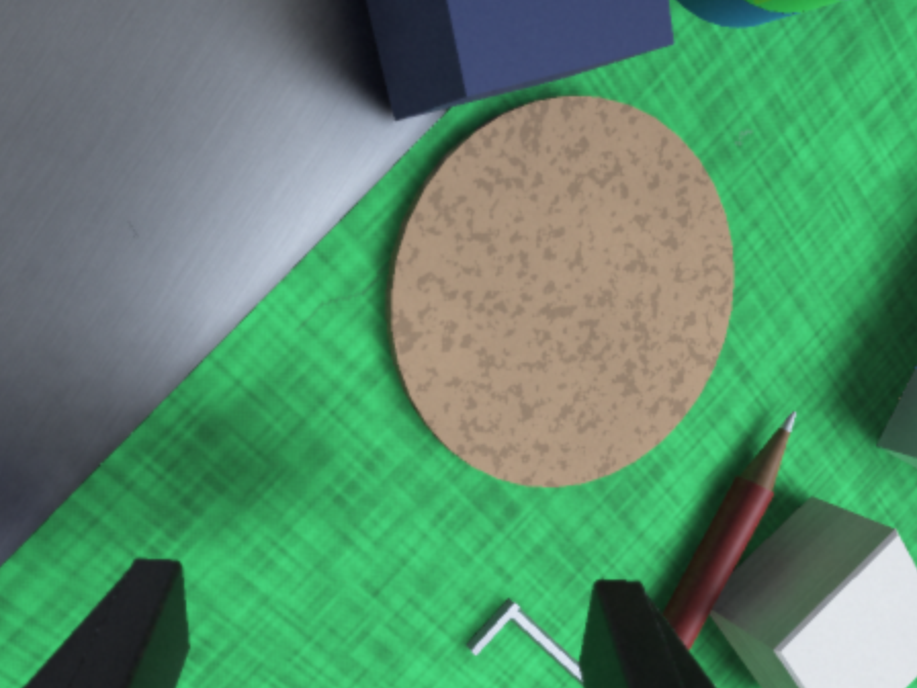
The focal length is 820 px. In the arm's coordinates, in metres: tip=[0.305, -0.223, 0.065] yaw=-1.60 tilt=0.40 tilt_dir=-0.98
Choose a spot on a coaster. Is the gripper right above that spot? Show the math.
Coaster: at (559, 291)
Spot straight below the gripper: (323, 523)
Error right in the picture ~ 0.052 m
Error up in the picture ~ 0.053 m
Picture right, in the arm's axes = (cos(yaw), sin(yaw)) = (cos(-1.60), sin(-1.60)) = (-0.029, -1.000)
Picture up, in the arm's axes = (-sin(yaw), cos(yaw)) = (1.000, -0.029)
Move = error right * picture right + error up * picture up = 0.052 * (-0.029, -1.000) + 0.053 * (1.000, -0.029) = (0.051, -0.054) m
Target = tip + move = (0.305, -0.223) + (0.051, -0.054) = (0.356, -0.277) m
Length of the move = sqrt(0.051**2 + (-0.054)**2) = 0.074 m
Lined up (within 0.02 m)? 0.074 >= 0.02, so no
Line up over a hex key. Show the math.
Hex key: at (529, 629)
Spot straight below the gripper: (323, 523)
Error right in the picture ~ 0.052 m
Error up in the picture ~ -0.030 m
Picture right, in the arm's axes = (cos(yaw), sin(yaw)) = (cos(-1.60), sin(-1.60)) = (-0.029, -1.000)
Picture up, in the arm's axes = (-sin(yaw), cos(yaw)) = (1.000, -0.029)
Move = error right * picture right + error up * picture up = 0.052 * (-0.029, -1.000) + (-0.030) * (1.000, -0.029) = (-0.032, -0.051) m
Target = tip + move = (0.305, -0.223) + (-0.032, -0.051) = (0.273, -0.274) m
Length of the move = sqrt((-0.032)**2 + (-0.051)**2) = 0.060 m
Lined up before moving (within 0.02 m)? 0.060 >= 0.02, so no
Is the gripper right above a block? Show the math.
Block: at (506, 11)
Spot straight below the gripper: (323, 523)
Error right in the picture ~ 0.019 m
Error up in the picture ~ 0.100 m
Picture right, in the arm's axes = (cos(yaw), sin(yaw)) = (cos(-1.60), sin(-1.60)) = (-0.029, -1.000)
Picture up, in the arm's axes = (-sin(yaw), cos(yaw)) = (1.000, -0.029)
Move = error right * picture right + error up * picture up = 0.019 * (-0.029, -1.000) + 0.100 * (1.000, -0.029) = (0.099, -0.022) m
Target = tip + move = (0.305, -0.223) + (0.099, -0.022) = (0.404, -0.245) m
Length of the move = sqrt(0.099**2 + (-0.022)**2) = 0.101 m
Lined up (within 0.02 m)? 0.101 >= 0.02, so no
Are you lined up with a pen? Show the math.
Pen: at (723, 541)
Spot straight below the gripper: (323, 523)
Error right in the picture ~ 0.103 m
Error up in the picture ~ -0.010 m
Picture right, in the arm's axes = (cos(yaw), sin(yaw)) = (cos(-1.60), sin(-1.60)) = (-0.029, -1.000)
Picture up, in the arm's axes = (-sin(yaw), cos(yaw)) = (1.000, -0.029)
Move = error right * picture right + error up * picture up = 0.103 * (-0.029, -1.000) + (-0.010) * (1.000, -0.029) = (-0.013, -0.103) m
Target = tip + move = (0.305, -0.223) + (-0.013, -0.103) = (0.292, -0.326) m
Length of the move = sqrt((-0.013)**2 + (-0.103)**2) = 0.104 m
Lined up (within 0.02 m)? 0.104 >= 0.02, so no
